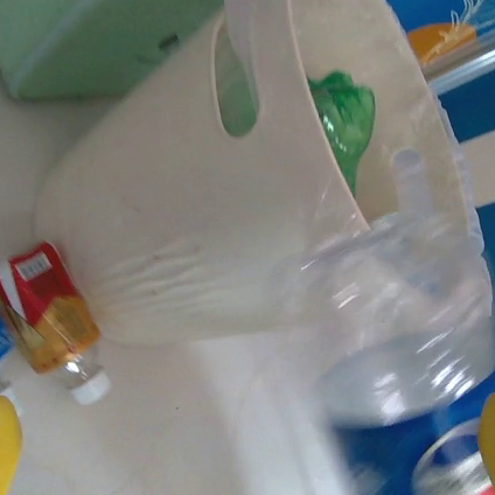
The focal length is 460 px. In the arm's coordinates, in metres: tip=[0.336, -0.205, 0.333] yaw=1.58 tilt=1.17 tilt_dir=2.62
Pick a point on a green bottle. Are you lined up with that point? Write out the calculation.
Green bottle: pixel (337, 109)
Spot straight below the gripper: left of the picture
Offset right in the picture ≈ 0.084 m
Offset up in the picture ≈ 0.150 m
Picture right, in the arm's axes = (cos(yaw), sin(yaw)) = (cos(1.58), sin(1.58)) = (-0.009, 1.000)
Picture up, in the arm's axes = (-sin(yaw), cos(yaw)) = (-1.000, -0.009)
Move = offset right · picture right + offset up · picture up = 0.084 · (-0.009, 1.000) + 0.150 · (-1.000, -0.009) = (-0.151, 0.083) m
Target = tip + move = (0.336, -0.205) + (-0.151, 0.083) = (0.185, -0.122) m
Distance to move = √((-0.151)² + 0.083²) = 0.172 m
Lined up (within 0.02 m)? 0.172 ≥ 0.02, so no
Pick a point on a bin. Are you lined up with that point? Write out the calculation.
Bin: pixel (169, 236)
Spot straight below the gripper: left of the picture
Offset right in the picture ≈ 0.088 m
Offset up in the picture ≈ 0.127 m
Picture right, in the arm's axes = (cos(yaw), sin(yaw)) = (cos(1.58), sin(1.58)) = (-0.009, 1.000)
Picture up, in the arm's axes = (-sin(yaw), cos(yaw)) = (-1.000, -0.009)
Move = offset right · picture right + offset up · picture up = 0.088 · (-0.009, 1.000) + 0.127 · (-1.000, -0.009) = (-0.128, 0.087) m
Target = tip + move = (0.336, -0.205) + (-0.128, 0.087) = (0.208, -0.118) m
Distance to move = √((-0.128)² + 0.087²) = 0.155 m
Lined up (within 0.02 m)? 0.155 ≥ 0.02, so no
